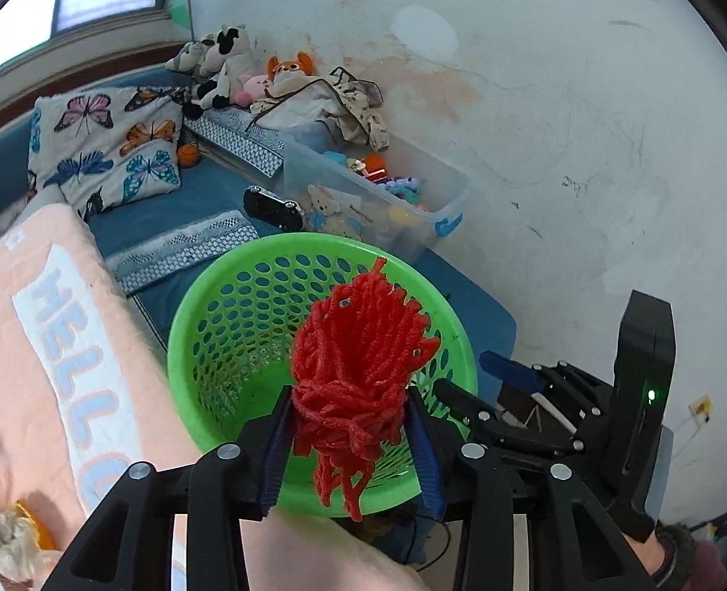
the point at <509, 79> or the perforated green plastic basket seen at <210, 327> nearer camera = perforated green plastic basket seen at <210, 327>
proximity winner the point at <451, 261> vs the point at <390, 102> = point at <390, 102>
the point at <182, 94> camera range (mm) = 797
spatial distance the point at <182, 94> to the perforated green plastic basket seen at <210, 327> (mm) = 1068
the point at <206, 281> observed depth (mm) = 242
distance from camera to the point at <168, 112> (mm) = 768
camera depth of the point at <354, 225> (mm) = 672
